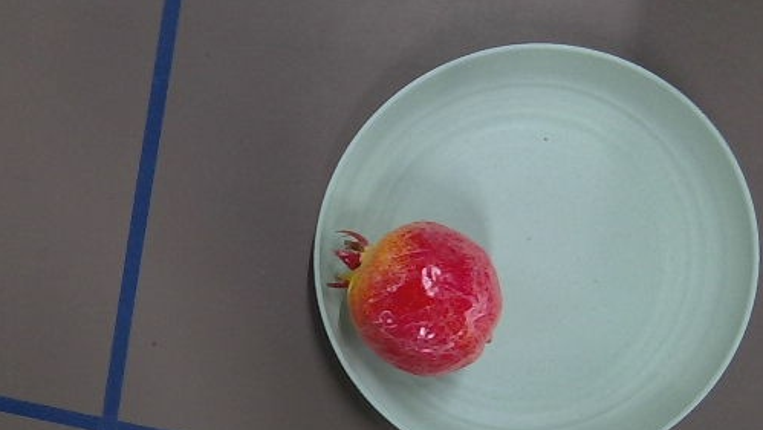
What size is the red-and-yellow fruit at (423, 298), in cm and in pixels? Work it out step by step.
Real size ~ 7.5 cm
Edge pixels: (349, 307), (499, 289)
Size in pixels = sqrt((499 - 349)**2 + (307 - 289)**2) = 151 px
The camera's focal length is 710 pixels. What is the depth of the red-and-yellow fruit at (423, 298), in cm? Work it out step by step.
Depth = focal length * real size / size in pixels = 710 * 7.5 / 151 = 35.3 cm
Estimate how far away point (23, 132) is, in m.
0.429
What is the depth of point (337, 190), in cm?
39.0
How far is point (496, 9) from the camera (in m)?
0.393
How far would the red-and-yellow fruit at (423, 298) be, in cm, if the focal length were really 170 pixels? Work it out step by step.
Depth = focal length * real size / size in pixels = 170 * 7.5 / 151 = 8.4 cm
